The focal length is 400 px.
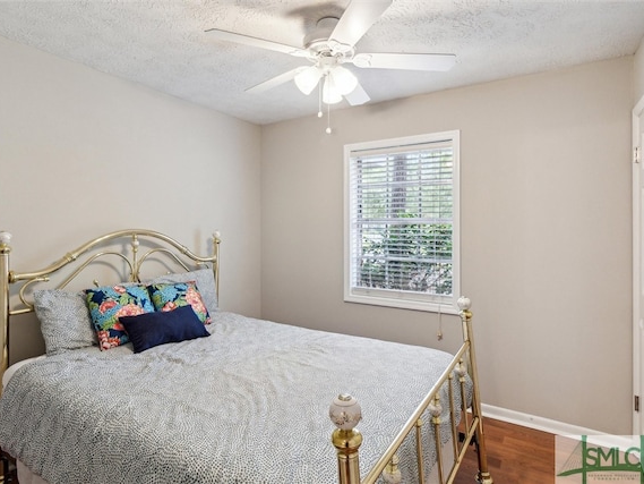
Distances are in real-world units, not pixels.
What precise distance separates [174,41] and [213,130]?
1.32 meters

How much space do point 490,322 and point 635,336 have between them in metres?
0.86

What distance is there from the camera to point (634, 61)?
8.46 ft

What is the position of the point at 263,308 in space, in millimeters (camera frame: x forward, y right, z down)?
(4262, -639, 720)

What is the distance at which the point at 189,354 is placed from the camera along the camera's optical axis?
225cm

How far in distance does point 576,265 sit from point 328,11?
2.30 meters

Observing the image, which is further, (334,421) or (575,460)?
(575,460)

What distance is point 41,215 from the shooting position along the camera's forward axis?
246cm

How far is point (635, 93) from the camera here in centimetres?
255

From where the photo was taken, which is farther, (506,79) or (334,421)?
(506,79)

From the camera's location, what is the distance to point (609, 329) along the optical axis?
8.82 feet

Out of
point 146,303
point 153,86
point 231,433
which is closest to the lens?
point 231,433

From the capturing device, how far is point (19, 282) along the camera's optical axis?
2.36 meters

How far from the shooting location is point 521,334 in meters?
2.97

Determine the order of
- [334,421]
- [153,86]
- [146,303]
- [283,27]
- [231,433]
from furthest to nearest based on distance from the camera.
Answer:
1. [153,86]
2. [146,303]
3. [283,27]
4. [231,433]
5. [334,421]

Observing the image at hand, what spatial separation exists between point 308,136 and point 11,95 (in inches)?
92.6

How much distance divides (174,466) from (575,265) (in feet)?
8.99

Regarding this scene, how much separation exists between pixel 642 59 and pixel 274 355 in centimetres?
275

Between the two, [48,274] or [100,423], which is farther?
[48,274]

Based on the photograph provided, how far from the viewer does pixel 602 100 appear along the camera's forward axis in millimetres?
2685

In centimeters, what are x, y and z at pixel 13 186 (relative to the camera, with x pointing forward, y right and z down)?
(233, -187, -34)

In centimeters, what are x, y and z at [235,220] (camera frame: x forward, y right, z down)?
(393, -86, -22)

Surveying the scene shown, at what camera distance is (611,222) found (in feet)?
8.76
